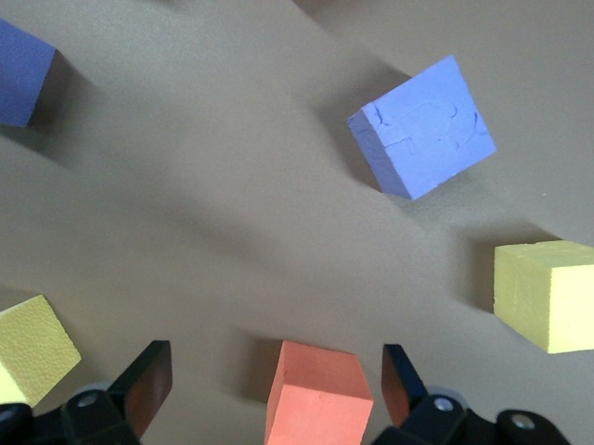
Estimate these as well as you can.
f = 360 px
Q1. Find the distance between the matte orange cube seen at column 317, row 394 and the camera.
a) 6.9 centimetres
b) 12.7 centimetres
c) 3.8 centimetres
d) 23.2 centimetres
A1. d

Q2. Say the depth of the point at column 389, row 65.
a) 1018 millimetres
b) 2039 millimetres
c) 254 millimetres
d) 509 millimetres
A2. c

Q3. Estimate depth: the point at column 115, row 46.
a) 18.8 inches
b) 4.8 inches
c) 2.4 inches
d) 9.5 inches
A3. d

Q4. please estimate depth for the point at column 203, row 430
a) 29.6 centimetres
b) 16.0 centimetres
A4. a

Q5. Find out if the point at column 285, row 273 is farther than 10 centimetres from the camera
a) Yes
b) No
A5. a

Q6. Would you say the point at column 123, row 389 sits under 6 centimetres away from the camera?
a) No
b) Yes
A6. a

